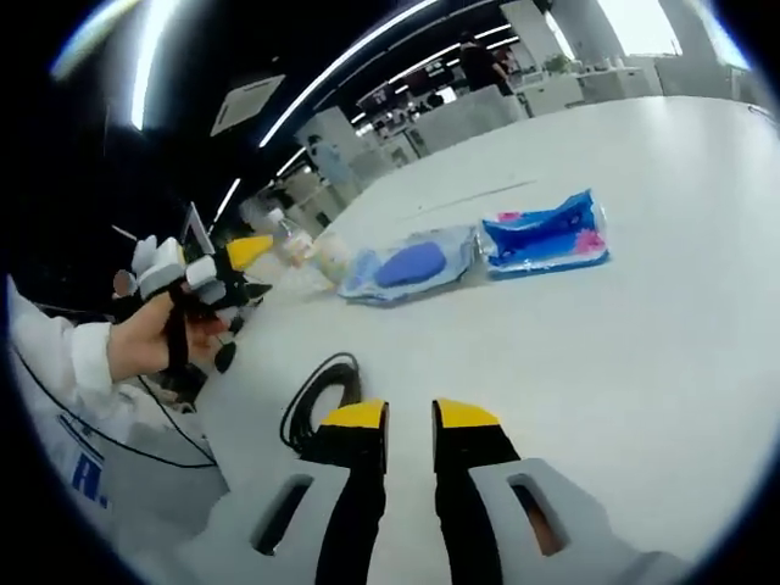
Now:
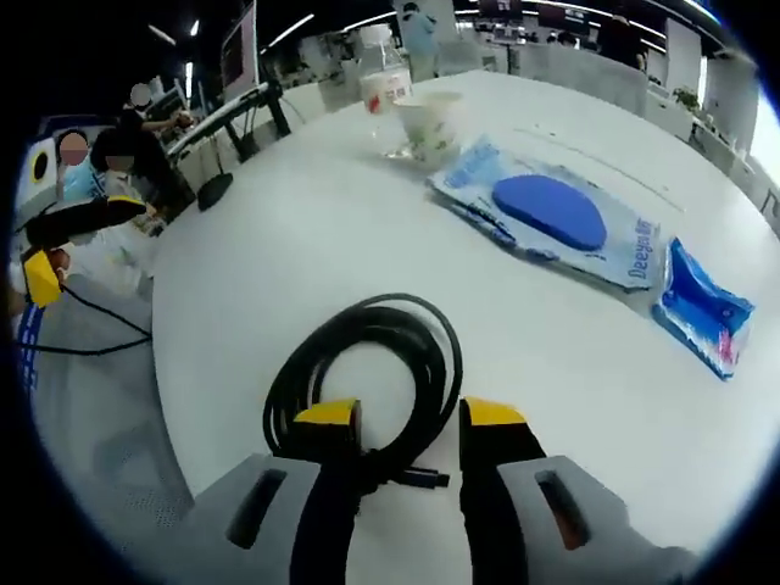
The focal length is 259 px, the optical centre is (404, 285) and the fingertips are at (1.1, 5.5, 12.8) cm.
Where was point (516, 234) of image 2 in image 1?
[388, 295]
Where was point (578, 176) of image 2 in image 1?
[424, 232]
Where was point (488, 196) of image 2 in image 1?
[373, 284]
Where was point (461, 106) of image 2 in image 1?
[338, 239]
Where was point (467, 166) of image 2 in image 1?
[357, 273]
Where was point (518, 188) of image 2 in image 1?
[387, 268]
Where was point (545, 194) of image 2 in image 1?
[403, 261]
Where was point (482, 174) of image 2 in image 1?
[368, 273]
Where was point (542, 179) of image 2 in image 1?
[403, 251]
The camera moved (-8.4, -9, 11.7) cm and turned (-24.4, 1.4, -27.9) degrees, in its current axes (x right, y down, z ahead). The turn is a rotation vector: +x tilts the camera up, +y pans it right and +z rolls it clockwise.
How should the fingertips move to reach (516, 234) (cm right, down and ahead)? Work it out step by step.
Match in image 1: (388, 295)
Lens distortion: too large to triangulate
Depth ≈ 18.2 cm
Right of the camera ≈ 8.6 cm
Down from the camera ≈ -3.9 cm
From the fingertips = (right, down, depth) - fingertips = (8.6, -3.9, 18.2) - (1.1, 5.5, 12.8) = (7.5, -9.4, 5.4) cm
Between the fingers? no
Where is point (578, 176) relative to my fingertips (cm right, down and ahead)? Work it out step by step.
Match in image 1: (424, 232)
Lens distortion: too large to triangulate
Depth ≈ 20.2 cm
Right of the camera ≈ 17.8 cm
Down from the camera ≈ -11.2 cm
From the fingertips = (right, down, depth) - fingertips = (17.8, -11.2, 20.2) - (1.1, 5.5, 12.8) = (16.7, -16.7, 7.4) cm
Between the fingers? no
